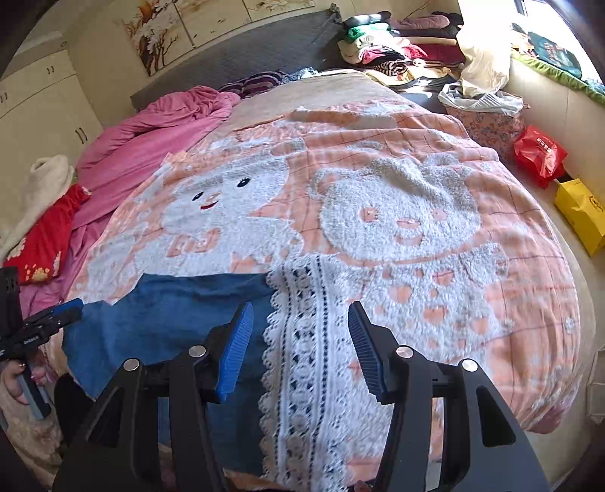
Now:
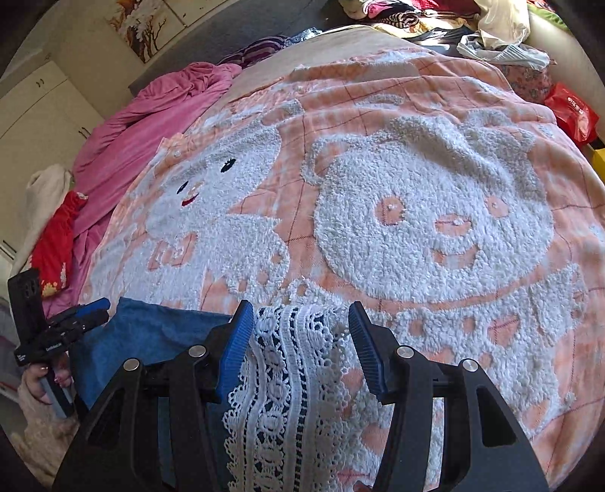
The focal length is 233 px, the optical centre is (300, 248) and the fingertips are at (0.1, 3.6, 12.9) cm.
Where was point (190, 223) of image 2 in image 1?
[212, 222]
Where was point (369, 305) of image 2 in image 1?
[357, 265]
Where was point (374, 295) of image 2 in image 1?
[360, 259]
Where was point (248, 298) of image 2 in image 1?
[272, 266]
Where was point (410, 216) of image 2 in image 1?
[381, 217]
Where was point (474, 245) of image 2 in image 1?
[421, 233]
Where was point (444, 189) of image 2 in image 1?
[403, 203]
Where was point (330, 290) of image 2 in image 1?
[332, 257]
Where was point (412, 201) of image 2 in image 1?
[382, 209]
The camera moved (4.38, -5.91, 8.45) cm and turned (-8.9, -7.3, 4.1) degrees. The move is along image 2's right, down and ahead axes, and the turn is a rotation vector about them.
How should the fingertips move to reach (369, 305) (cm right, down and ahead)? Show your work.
In image 1: (357, 265)
Lens distortion: small
Corrected for the turn = (357, 265) rotated by (8.9, 7.3, -4.1) degrees = (390, 223)
Shift in y = 223 - 305 = -82 px
Pixels from centre = 223 - 248 = -25 px
Depth = (focal length * move down - pixels from centre * move ahead) / shift = (233 * (-5.91) - (-25) * 8.45) / (-82) = (-1377.03 - (-211.25)) / (-82) = -1165.78 / (-82) = 14.2 cm
Right of the camera: about 4.5 cm
Down from the camera: about 3.7 cm
From the fingertips = (right, down, depth) - fingertips = (4.5, 3.7, 14.2) - (0.1, 3.6, 12.9) = (4.4, 0.1, 1.3) cm
If I closed now, would that point be between the fingertips? maybe
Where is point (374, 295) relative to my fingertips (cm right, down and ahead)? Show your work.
In image 1: (360, 259)
Lens distortion: small
Corrected for the turn = (360, 259) rotated by (8.9, 7.3, -4.1) degrees = (393, 217)
Shift in y = 217 - 295 = -78 px
Pixels from centre = 217 - 248 = -31 px
Depth = (focal length * move down - pixels from centre * move ahead) / shift = (233 * (-5.91) - (-31) * 8.45) / (-78) = (-1377.03 - (-261.95)) / (-78) = -1115.08 / (-78) = 14.3 cm
Right of the camera: about 4.8 cm
Down from the camera: about 3.0 cm
From the fingertips = (right, down, depth) - fingertips = (4.8, 3.0, 14.3) - (0.1, 3.6, 12.9) = (4.7, -0.6, 1.4) cm
If I closed now, would that point be between the fingertips? no
